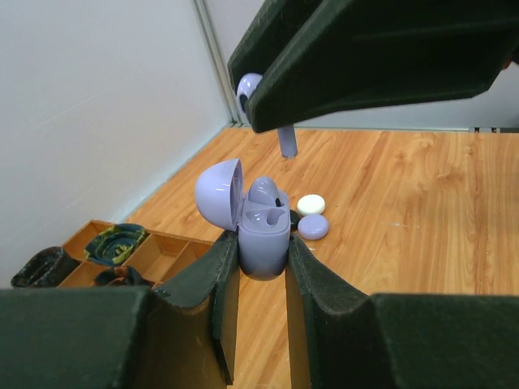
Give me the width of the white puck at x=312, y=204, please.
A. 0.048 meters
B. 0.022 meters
A
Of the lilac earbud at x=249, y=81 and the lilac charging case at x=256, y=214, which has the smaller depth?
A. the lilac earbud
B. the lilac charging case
A
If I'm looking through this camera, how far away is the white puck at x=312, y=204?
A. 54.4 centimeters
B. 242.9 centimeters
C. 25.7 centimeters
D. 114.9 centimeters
A
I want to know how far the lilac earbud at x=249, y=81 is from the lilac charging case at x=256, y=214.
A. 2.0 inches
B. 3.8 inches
A
